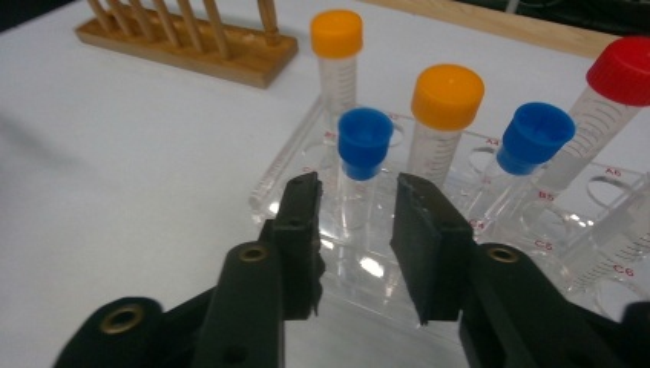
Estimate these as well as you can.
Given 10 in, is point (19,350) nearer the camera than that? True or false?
true
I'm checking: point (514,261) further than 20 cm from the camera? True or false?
false
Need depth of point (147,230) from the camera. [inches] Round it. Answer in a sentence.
Measured from the camera, point (147,230) is 9 in away.
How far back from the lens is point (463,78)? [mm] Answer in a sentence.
The camera sees point (463,78) at a depth of 103 mm.
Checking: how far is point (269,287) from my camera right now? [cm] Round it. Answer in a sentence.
From where the picture was taken, point (269,287) is about 6 cm away.
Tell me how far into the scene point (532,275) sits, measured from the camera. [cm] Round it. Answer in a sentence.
The depth of point (532,275) is 6 cm.
